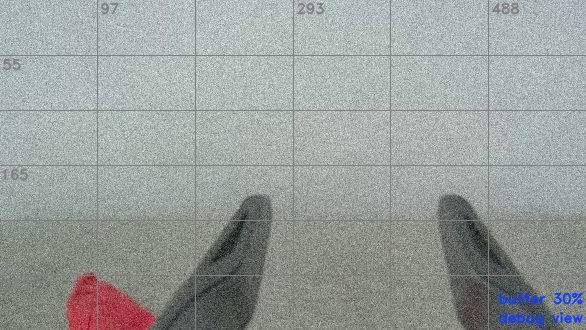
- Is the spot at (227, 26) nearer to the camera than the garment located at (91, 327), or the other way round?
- The garment located at (91, 327)
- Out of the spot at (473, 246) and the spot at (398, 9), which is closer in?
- The spot at (473, 246)
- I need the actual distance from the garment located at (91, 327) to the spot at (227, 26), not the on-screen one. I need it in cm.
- Approx. 40.7 cm
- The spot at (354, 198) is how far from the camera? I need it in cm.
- Approx. 66.3 cm
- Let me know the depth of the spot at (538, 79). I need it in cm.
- Approx. 50.8 cm
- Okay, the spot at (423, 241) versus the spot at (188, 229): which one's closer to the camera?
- The spot at (423, 241)
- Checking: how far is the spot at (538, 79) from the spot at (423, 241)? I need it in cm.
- Approx. 28.0 cm
